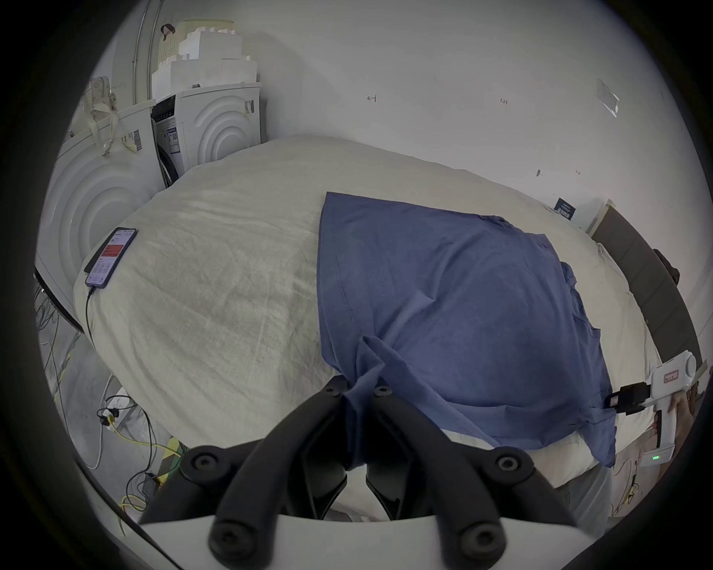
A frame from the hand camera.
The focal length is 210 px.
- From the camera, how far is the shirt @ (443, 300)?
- 269 mm.
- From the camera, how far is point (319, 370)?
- 196 mm.
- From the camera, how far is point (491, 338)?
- 237 mm.
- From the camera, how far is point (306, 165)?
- 549 mm.
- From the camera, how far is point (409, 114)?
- 795 mm.
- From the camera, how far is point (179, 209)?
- 345 mm.
